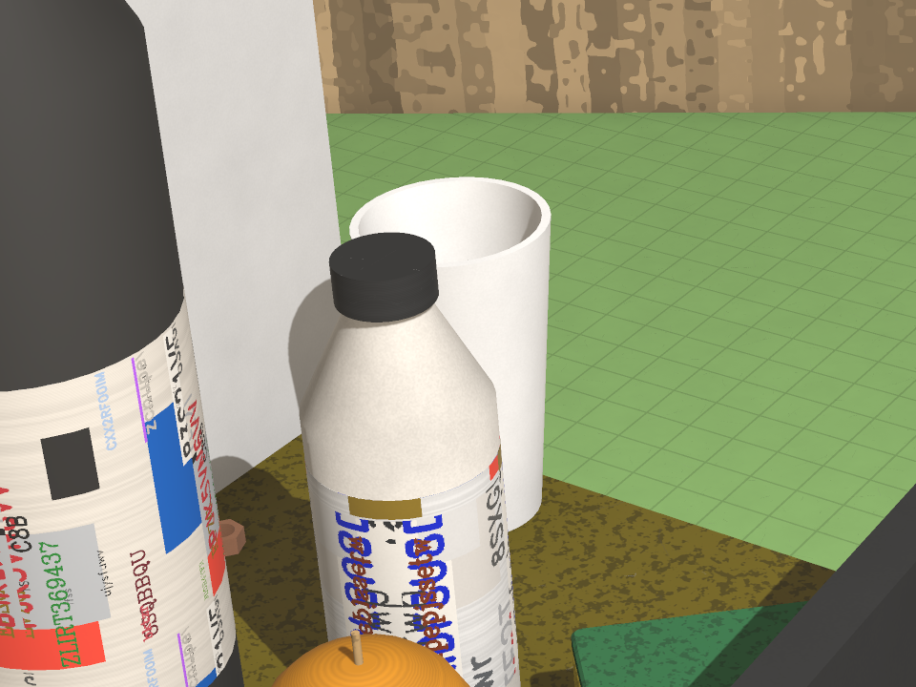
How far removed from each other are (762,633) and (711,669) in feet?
0.08

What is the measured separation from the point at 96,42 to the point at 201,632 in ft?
0.59

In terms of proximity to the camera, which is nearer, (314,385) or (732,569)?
(314,385)

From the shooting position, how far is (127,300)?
64.1 centimetres

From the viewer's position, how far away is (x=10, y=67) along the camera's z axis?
0.60 metres

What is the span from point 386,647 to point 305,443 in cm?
6.4

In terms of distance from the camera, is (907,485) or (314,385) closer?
(314,385)

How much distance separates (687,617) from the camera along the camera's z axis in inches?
28.59

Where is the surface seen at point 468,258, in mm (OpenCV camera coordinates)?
(3, -30, 842)

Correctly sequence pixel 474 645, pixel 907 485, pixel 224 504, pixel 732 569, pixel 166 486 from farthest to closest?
pixel 907 485
pixel 224 504
pixel 732 569
pixel 474 645
pixel 166 486

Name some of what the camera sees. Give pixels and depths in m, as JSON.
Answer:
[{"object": "bottle", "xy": [407, 468], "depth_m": 0.684}]

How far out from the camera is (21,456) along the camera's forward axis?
64.5 centimetres

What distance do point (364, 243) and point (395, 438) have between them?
57 millimetres

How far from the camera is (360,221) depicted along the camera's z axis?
809 mm

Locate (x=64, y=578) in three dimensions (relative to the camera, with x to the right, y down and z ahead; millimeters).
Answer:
(-108, 64, 665)

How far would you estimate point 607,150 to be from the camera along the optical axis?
3160mm

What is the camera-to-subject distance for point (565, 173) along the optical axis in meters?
3.11

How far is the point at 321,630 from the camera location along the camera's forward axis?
0.80 metres
